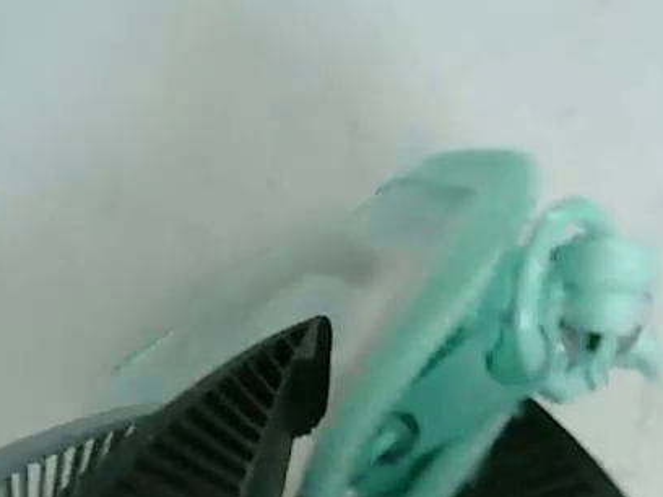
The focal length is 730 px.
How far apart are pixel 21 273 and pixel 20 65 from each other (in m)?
0.101

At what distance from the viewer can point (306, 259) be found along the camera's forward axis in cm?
30.5

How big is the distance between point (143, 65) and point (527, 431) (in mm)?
291

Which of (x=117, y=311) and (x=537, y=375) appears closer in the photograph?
(x=537, y=375)

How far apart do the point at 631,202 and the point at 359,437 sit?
217mm

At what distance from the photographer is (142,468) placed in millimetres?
95

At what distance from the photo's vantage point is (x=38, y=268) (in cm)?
33.7

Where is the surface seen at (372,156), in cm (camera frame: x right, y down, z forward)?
(1.8, -3.9, 31.3)

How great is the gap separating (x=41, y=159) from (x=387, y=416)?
11.17 inches

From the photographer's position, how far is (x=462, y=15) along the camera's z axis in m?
0.315

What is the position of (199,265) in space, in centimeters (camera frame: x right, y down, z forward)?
(-5.7, 0.7, 32.1)

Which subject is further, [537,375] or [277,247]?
[277,247]

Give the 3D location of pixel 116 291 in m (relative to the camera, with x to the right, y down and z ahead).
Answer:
(-0.093, 0.018, 0.327)

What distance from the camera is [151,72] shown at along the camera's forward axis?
13.53 inches

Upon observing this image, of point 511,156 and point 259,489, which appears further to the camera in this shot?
point 511,156

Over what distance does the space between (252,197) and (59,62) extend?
11.9cm

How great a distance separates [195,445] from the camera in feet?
0.331

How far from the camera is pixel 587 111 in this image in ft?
0.971

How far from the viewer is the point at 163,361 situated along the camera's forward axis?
1.023ft

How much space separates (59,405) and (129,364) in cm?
3.4

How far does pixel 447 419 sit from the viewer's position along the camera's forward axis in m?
0.105
